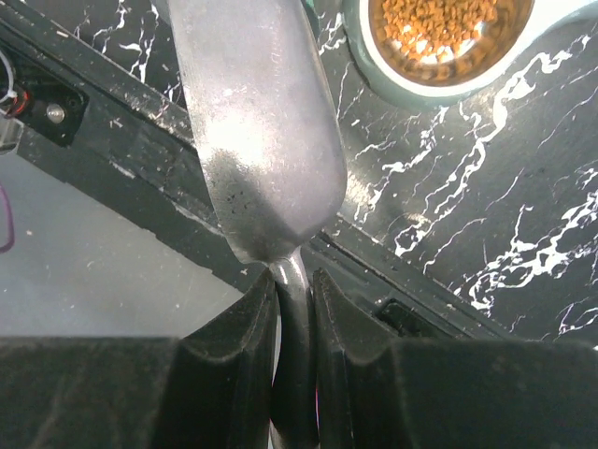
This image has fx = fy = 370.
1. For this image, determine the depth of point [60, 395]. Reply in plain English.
Roughly 1.2 in from the viewpoint.
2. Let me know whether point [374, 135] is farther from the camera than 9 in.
Yes
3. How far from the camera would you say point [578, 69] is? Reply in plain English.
12.8 in, roughly.
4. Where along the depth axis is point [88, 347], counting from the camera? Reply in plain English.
Looks like 1.3 in.
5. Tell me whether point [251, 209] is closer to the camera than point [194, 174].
Yes
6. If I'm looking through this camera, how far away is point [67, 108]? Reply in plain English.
15.7 in or so.
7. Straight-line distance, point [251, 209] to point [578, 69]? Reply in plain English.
Roughly 14.7 in.
